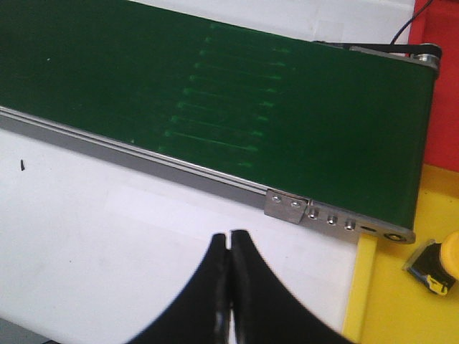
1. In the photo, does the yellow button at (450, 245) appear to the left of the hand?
No.
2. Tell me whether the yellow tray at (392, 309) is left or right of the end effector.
Right.
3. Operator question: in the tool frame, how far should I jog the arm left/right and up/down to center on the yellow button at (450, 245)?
Right 151 mm, down 69 mm.
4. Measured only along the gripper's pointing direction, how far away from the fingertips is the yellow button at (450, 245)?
115 mm.
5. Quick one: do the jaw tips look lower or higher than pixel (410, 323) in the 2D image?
Higher.
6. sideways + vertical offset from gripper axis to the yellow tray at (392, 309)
Right 137 mm, down 152 mm.
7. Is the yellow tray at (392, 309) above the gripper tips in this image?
No.
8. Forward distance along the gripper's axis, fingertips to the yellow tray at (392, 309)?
143 mm.
